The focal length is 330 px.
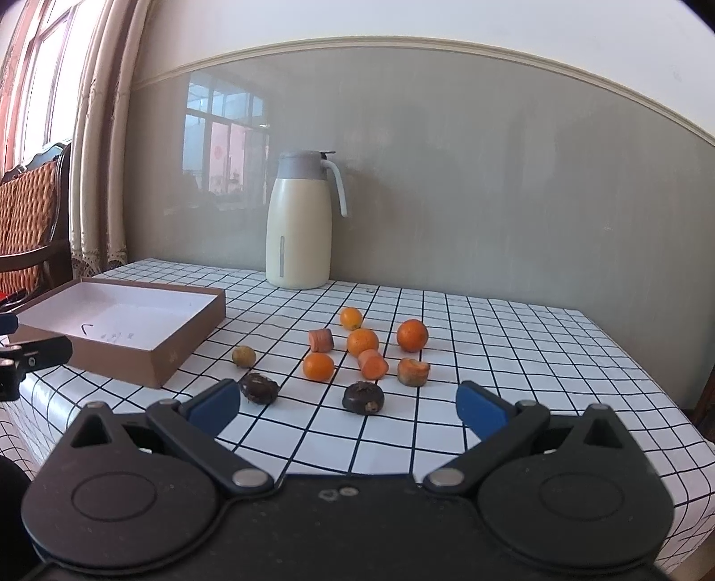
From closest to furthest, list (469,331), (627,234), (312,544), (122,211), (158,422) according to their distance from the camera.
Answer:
(312,544), (158,422), (469,331), (627,234), (122,211)

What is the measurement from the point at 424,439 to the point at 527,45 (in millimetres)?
811

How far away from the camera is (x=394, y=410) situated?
0.317m

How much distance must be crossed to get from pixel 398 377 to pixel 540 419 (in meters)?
0.303

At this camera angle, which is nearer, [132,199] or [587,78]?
[587,78]

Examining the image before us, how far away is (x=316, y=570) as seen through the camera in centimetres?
3.6

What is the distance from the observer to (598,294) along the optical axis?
62.6 centimetres

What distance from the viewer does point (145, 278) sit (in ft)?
2.158

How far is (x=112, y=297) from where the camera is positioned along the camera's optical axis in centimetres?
49.3

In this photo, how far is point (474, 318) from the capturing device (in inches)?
22.36

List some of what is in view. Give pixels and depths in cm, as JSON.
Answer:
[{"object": "small brown fruit", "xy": [244, 356], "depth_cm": 36.1}]

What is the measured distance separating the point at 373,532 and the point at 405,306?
57.1 cm

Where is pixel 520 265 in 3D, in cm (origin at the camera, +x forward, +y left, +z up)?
(65.6, -36.8, 8.8)

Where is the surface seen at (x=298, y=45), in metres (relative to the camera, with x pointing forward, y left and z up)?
(0.602, 0.125, 0.614)

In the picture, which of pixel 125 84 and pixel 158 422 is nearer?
pixel 158 422

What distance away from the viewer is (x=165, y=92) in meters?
0.696

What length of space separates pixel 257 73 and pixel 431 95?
1.368 ft

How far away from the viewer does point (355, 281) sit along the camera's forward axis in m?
0.743
